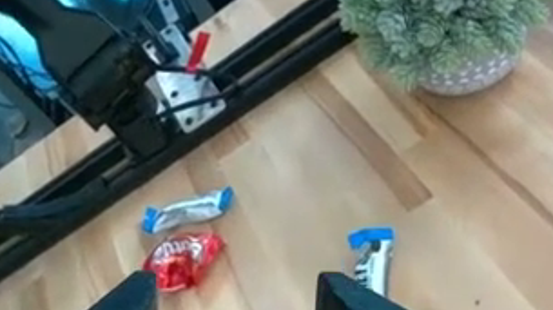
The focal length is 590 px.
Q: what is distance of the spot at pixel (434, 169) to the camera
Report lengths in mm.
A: About 477 millimetres.
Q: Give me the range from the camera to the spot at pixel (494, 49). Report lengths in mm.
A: Approximately 442 millimetres.
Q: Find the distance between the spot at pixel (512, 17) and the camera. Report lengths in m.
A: About 0.43 metres from the camera.
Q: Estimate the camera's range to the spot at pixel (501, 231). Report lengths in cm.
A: Somewhere near 43 centimetres.
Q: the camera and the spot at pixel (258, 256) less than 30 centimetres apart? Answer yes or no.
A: No
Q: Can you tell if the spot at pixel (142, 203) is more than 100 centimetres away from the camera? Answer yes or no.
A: No
